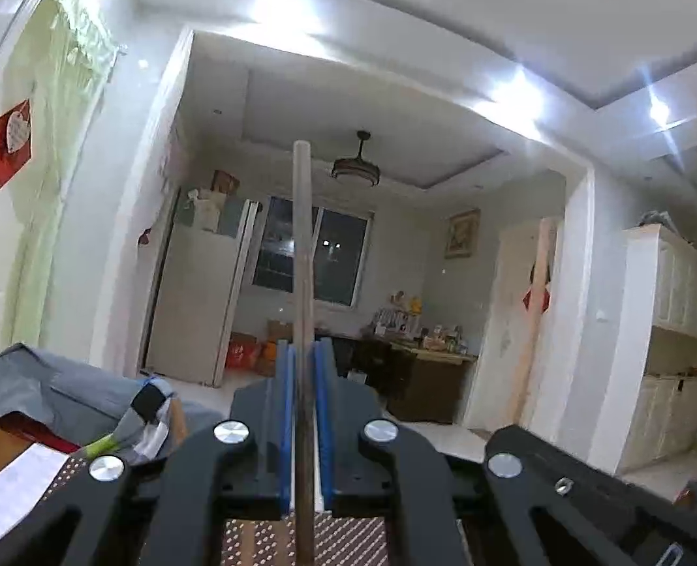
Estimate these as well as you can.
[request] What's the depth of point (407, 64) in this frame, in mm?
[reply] 2210mm
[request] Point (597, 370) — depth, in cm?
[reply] 261.1cm
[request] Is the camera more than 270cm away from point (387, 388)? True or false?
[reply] true
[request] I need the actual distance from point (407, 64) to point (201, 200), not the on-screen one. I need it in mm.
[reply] 2105mm
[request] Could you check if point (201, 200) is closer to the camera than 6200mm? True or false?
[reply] true
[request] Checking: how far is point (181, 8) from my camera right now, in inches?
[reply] 71.4in
